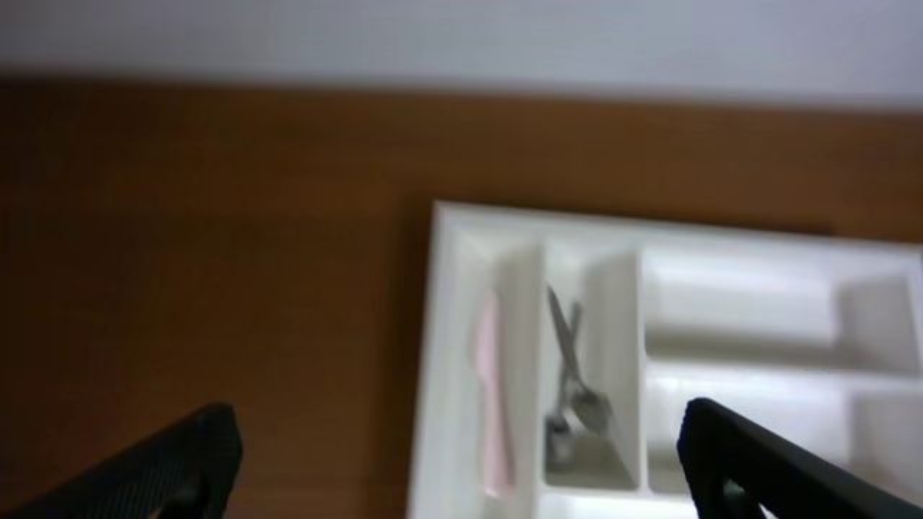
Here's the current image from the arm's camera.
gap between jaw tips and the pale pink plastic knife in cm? Around 33.8 cm.
